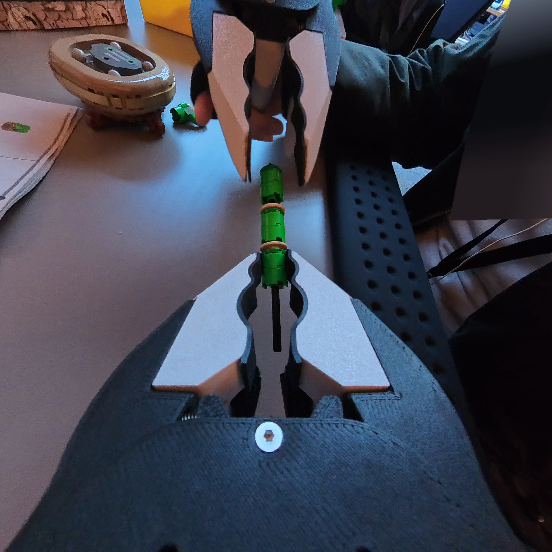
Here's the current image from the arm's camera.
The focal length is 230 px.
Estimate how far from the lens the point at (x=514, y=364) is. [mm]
Roughly 203 mm.
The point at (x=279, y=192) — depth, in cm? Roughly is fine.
Depth: 15 cm.
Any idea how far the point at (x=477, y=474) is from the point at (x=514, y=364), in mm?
roughly 232 mm
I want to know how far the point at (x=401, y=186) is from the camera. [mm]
Depth: 360 mm.
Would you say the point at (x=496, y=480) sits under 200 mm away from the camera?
no
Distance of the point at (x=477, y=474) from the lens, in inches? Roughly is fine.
Close to 2 in.
